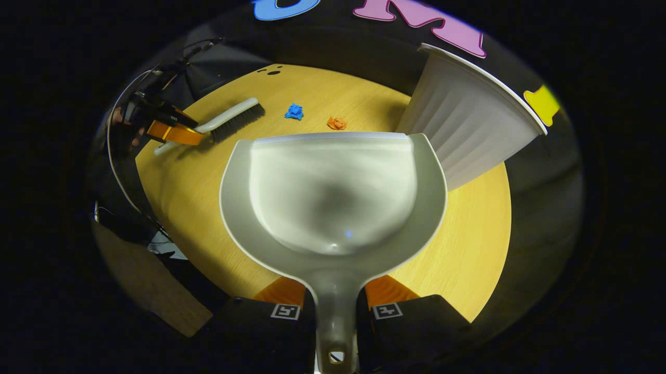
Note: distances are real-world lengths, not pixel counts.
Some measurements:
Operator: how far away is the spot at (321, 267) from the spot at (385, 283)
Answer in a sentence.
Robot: The 3D distance between the spot at (385, 283) and the spot at (321, 267) comes to 5.1 centimeters.
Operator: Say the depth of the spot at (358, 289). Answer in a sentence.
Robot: The camera sees the spot at (358, 289) at a depth of 9.1 centimeters.
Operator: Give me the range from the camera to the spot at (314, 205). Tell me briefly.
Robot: The camera depth at the spot at (314, 205) is 16.0 centimeters.
